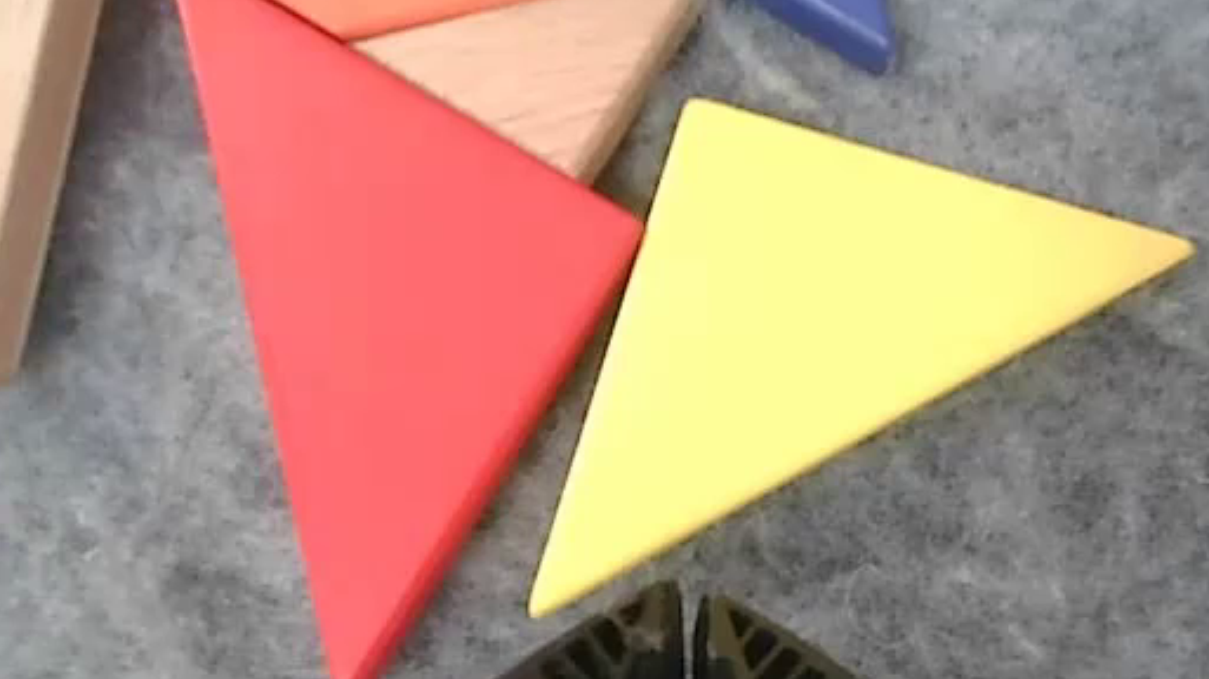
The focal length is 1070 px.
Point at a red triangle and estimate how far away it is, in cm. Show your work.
Pixel: (432, 277)
Edge pixels: (254, 330), (635, 244)
Size in the image = sqrt((635 - 254)^2 + (330 - 244)^2) = 391 px
True size ≈ 4.7 cm
Depth = focal length * true size / size in the image = 1070 * 4.7 / 391 = 12.9 cm
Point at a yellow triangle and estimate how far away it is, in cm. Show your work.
Pixel: (826, 281)
Edge pixels: (685, 112), (865, 435)
Size in the image = sqrt((865 - 685)^2 + (435 - 112)^2) = 370 px
True size ≈ 4.6 cm
Depth = focal length * true size / size in the image = 1070 * 4.6 / 370 = 13.3 cm
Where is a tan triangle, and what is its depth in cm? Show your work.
Pixel: (552, 71)
Edge pixels: (533, 0), (574, 174)
Size in the image = sqrt((574 - 533)^2 + (174 - 0)^2) = 179 px
True size ≈ 2.3 cm
Depth = focal length * true size / size in the image = 1070 * 2.3 / 179 = 13.7 cm
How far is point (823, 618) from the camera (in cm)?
13.6
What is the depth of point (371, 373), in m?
0.13
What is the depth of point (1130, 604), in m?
0.14
